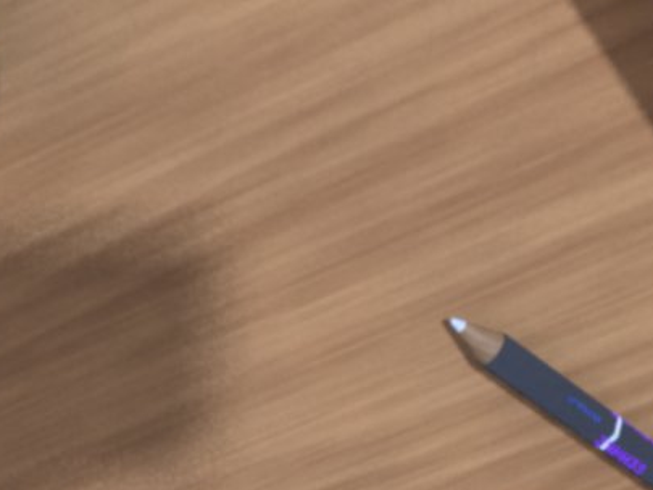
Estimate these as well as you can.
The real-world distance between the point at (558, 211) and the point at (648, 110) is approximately 2.2 cm.
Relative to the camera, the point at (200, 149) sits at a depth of 16.8 cm.
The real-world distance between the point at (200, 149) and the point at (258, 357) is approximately 4.0 cm.
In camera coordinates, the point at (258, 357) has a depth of 18.4 cm.
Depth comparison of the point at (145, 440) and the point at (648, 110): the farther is the point at (145, 440).
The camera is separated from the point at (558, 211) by 16.8 cm.
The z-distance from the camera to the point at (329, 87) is 16.2 cm.
